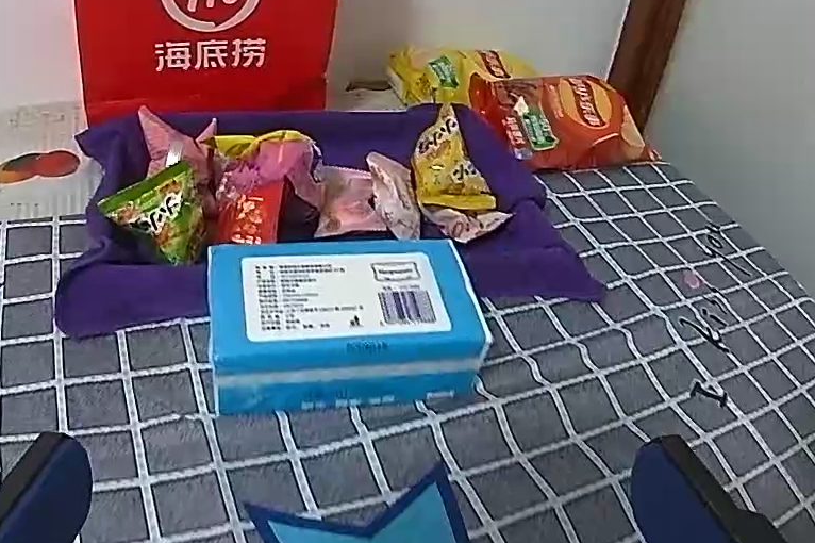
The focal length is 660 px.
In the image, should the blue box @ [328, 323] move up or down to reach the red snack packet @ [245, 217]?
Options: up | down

up

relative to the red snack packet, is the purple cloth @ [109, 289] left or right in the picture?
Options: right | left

left

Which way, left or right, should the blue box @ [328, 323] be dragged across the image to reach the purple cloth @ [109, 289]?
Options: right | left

left

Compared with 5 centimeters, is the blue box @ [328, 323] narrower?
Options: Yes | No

No

